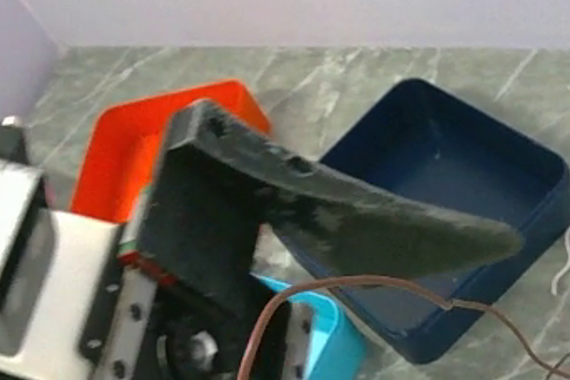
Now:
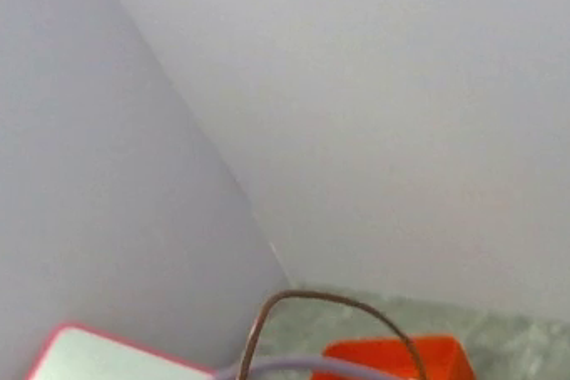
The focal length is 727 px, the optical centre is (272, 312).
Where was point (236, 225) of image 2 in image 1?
out of view
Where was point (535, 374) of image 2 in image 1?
[332, 110]
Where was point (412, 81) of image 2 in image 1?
out of view
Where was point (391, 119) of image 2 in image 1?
out of view
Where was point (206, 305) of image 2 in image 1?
out of view
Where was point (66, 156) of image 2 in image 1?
out of view
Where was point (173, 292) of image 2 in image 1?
out of view
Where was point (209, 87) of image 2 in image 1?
out of view
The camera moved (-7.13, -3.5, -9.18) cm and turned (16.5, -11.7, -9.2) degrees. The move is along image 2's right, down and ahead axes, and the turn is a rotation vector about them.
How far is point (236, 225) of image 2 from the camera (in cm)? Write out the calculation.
Same point in image 1: out of view, so can't triangulate
Depth ≈ 111.2 cm
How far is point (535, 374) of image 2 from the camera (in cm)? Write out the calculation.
Same point in image 1: (332, 110)
Lens distortion: small
With the camera's turn undone = (332, 110) rotated by (-16.5, 11.7, 9.2) degrees = (497, 345)
Disparity in x = 497 − 535 = -38 px
Pixels from centre = 497 − 272 = 225 px
Depth = (focal length × move right − pixels from centre × move ahead) / disparity = (727 × (-7.13) − 225 × (-9.18)) / (-38) = (-5183.51 − (-2065.5)) / (-38) = -3118.01 / (-38) = 82.1 cm
